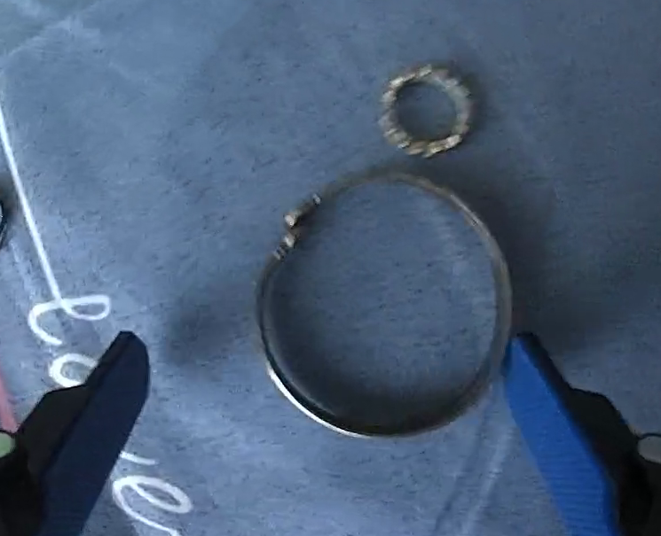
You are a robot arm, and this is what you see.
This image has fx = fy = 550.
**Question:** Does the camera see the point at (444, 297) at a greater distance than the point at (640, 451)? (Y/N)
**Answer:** Y

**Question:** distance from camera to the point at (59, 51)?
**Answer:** Estimated at 13.5 cm.

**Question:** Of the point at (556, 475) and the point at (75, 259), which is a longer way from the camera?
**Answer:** The point at (75, 259) is the farther one.

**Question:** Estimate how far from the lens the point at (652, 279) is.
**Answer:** About 12.6 cm from the camera.

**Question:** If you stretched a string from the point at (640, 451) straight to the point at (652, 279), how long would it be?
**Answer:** 6.8 cm

